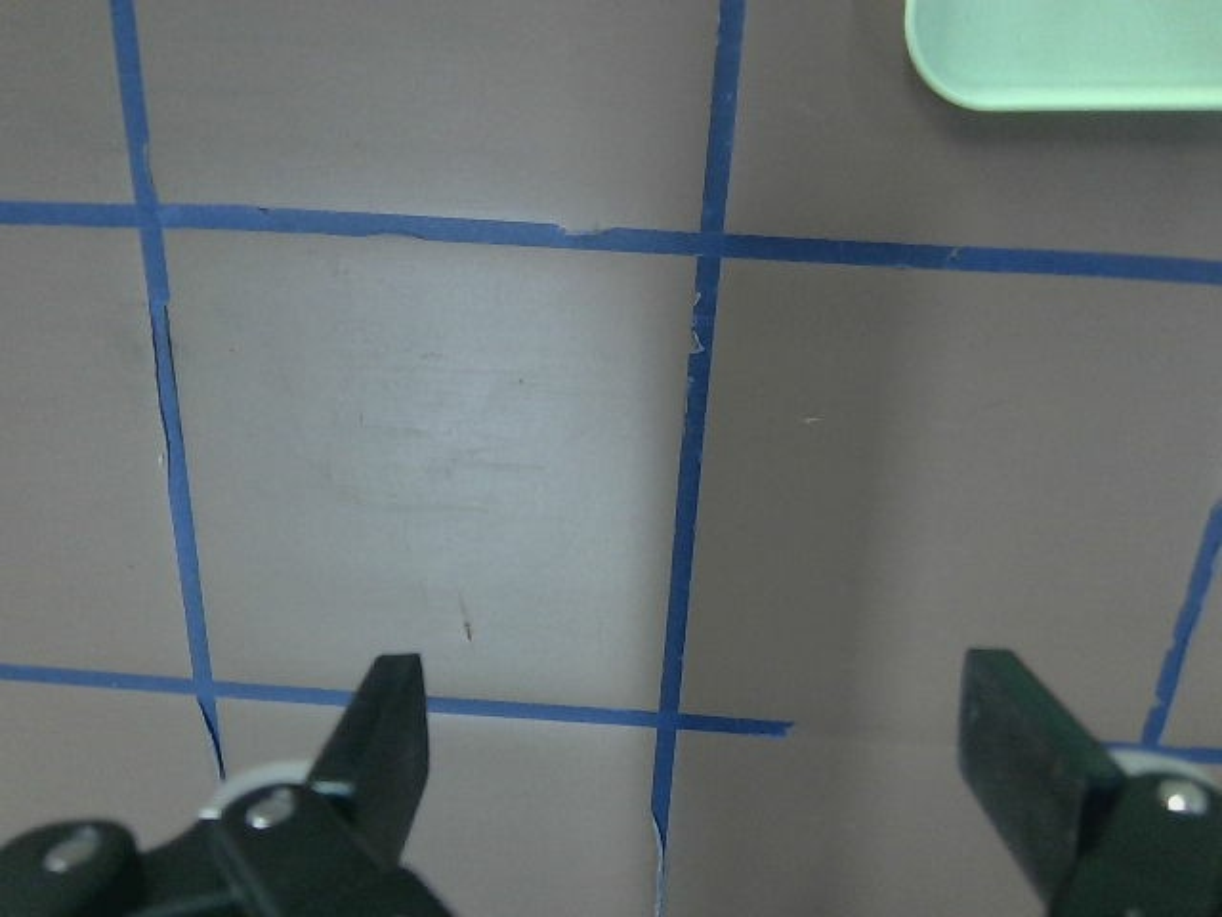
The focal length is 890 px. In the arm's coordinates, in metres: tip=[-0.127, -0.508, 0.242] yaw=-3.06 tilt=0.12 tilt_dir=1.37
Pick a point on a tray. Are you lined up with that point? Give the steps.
Tray: at (1072, 48)
Spot straight below the gripper: (683, 369)
Gap right in the image ≈ 0.149 m
Gap up in the image ≈ 0.124 m
Image right, in the arm's axes = (cos(yaw), sin(yaw)) = (cos(-3.06), sin(-3.06)) = (-0.997, -0.082)
Image up, in the arm's axes = (-sin(yaw), cos(yaw)) = (0.082, -0.997)
Move = gap right × image right + gap up × image up = 0.149 × (-0.997, -0.082) + 0.124 × (0.082, -0.997) = (-0.138, -0.136) m
New position = tip + move = (-0.127, -0.508) + (-0.138, -0.136) = (-0.265, -0.644) m
Length of the move = √((-0.138)² + (-0.136)²) = 0.194 m
Lined up (within 0.02 m)? 0.194 ≥ 0.02, so no
